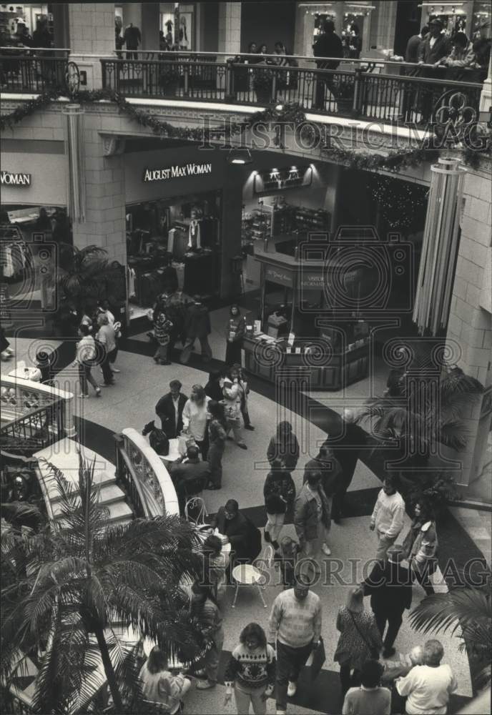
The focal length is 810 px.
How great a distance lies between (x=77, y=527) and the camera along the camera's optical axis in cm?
672

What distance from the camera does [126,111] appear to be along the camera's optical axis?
17.7m

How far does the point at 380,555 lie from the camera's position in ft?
32.2

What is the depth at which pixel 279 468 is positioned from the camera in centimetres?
1035

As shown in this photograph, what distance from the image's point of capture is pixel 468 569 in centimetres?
1041

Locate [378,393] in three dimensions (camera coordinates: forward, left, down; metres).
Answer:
(16.05, -2.64, 0.72)

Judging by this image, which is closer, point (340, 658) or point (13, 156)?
point (340, 658)

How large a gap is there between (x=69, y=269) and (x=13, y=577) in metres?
12.6

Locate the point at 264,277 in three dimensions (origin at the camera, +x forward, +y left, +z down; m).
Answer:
(18.12, -0.43, -1.79)

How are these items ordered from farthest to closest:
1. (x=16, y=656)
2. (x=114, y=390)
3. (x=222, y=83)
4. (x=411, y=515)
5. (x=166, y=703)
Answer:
(x=222, y=83) → (x=114, y=390) → (x=411, y=515) → (x=166, y=703) → (x=16, y=656)

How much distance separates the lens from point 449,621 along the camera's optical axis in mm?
6266

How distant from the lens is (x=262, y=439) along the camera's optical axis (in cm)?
1395

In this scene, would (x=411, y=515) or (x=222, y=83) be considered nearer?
(x=411, y=515)

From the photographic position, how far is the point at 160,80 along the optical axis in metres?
17.7

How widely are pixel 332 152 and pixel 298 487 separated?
240 inches

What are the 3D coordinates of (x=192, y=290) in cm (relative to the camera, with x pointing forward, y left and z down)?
(2153, 142, -179)

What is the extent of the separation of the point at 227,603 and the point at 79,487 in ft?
11.4

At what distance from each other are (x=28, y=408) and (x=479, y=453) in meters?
7.18

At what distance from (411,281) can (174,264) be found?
6.20 meters

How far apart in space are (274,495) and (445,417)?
3.15 meters

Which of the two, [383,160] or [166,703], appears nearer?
[166,703]

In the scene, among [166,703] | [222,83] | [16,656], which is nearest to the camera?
[16,656]

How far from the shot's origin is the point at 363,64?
2089 cm
